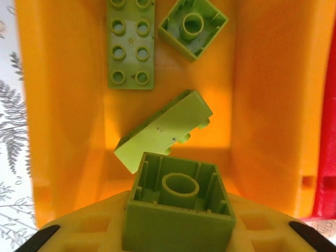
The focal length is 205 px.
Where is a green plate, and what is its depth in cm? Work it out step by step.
Pixel: (130, 44)
Endpoints: (107, 45), (153, 45)
Span in the image = 153 - 107 = 46 px
Actual span ≈ 3.1 cm
Distance from the camera = focal length × actual span / span in the image = 205 × 3.1 / 46 = 13.8 cm
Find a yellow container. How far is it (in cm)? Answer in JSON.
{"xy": [262, 105], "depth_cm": 11.4}
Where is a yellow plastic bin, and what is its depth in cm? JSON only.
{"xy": [68, 105], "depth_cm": 9.3}
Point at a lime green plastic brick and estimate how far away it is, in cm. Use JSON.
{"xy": [178, 210], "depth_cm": 6.0}
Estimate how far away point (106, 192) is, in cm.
15.0
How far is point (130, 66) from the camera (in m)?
0.14
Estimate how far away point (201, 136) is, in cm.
16.1
